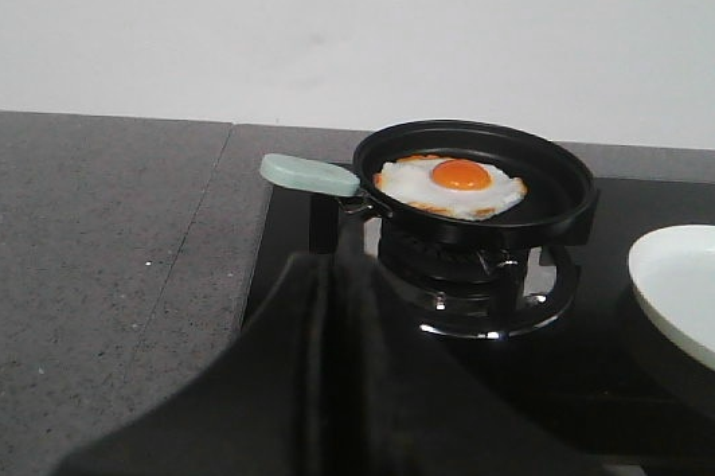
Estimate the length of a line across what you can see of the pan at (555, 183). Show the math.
Actual size ≈ 21.5 cm
Opposite edges: (262, 162), (596, 199)
Apparent size = √((596 − 262)² + (199 − 162)²) = 336 px
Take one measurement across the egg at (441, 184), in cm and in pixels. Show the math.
Actual size ≈ 10.1 cm
Opposite edges: (379, 172), (520, 200)
Apparent size = √((520 − 379)² + (200 − 172)²) = 144 px
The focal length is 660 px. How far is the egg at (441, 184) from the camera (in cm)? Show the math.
Distance from the camera = focal length × actual size ÷ apparent size = 660 × 10.1 ÷ 144 = 46.3 cm
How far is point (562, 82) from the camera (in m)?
0.727
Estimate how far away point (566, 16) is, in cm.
69.6
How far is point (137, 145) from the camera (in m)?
0.676
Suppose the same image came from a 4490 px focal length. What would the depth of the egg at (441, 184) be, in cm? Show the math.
Distance from the camera = focal length × actual size ÷ apparent size = 4490 × 10.1 ÷ 144 = 314.9 cm
